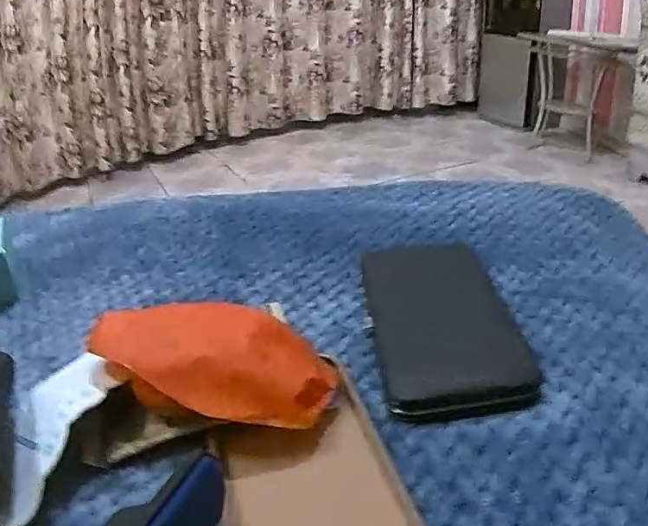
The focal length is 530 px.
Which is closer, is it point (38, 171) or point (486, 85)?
point (38, 171)

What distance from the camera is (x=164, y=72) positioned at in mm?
2214

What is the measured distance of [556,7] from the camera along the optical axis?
7.707 feet

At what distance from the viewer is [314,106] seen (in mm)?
2682

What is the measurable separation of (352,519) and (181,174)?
2174mm

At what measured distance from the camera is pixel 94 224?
471mm

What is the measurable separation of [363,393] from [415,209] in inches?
8.08

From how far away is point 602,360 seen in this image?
0.261 metres

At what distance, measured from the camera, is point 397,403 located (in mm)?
244

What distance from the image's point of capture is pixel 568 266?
345mm

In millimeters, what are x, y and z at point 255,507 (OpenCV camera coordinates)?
(-33, 103, 210)

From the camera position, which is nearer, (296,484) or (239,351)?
(296,484)

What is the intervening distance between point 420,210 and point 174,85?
213.5 centimetres

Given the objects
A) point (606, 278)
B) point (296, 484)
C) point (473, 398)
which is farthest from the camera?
point (606, 278)

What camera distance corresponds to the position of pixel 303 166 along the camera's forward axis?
7.253ft

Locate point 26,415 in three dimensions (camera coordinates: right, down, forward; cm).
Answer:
(-16.0, 7.4, 23.9)

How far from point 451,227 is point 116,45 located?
2.146 meters

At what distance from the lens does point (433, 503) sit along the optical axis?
0.672 ft

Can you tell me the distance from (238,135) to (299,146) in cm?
33.1

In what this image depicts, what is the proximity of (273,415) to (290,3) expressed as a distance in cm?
252.3

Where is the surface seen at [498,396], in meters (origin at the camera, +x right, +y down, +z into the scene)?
(0.083, 0.065, 0.242)

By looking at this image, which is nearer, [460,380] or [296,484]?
[296,484]

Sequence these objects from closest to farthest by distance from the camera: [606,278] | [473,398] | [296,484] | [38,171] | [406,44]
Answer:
[296,484] < [473,398] < [606,278] < [38,171] < [406,44]
